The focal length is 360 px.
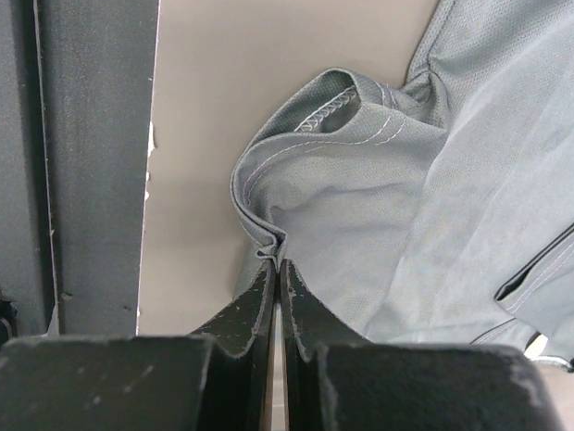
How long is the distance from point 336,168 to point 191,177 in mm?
64

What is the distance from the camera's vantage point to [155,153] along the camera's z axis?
0.478 feet

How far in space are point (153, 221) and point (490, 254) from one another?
20.2cm

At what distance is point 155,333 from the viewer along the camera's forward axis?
194mm

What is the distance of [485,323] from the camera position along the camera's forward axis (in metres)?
0.262

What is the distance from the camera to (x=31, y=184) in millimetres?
136

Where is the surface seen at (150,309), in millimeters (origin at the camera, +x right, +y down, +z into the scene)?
(-70, 48, 185)

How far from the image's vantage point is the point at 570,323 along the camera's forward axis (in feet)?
0.975

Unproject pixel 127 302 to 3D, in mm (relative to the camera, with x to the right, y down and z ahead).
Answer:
(-80, 44, 182)

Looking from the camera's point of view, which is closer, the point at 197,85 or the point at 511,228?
the point at 197,85

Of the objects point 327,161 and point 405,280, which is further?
point 405,280

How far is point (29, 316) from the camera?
0.532 feet

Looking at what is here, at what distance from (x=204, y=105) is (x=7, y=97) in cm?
6.4

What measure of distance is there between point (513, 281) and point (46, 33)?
11.27 inches

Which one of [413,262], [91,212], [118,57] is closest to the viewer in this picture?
[118,57]

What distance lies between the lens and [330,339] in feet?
0.239

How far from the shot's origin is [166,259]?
6.77 inches

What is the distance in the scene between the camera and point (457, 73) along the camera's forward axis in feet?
0.505

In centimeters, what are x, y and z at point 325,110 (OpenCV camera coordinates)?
(1.6, -4.3, 15.1)

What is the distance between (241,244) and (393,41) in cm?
11.3

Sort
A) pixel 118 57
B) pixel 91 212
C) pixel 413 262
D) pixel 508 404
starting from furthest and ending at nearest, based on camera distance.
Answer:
pixel 413 262 → pixel 91 212 → pixel 118 57 → pixel 508 404

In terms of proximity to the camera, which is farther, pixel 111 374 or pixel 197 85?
pixel 197 85

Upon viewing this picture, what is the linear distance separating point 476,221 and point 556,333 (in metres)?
0.175
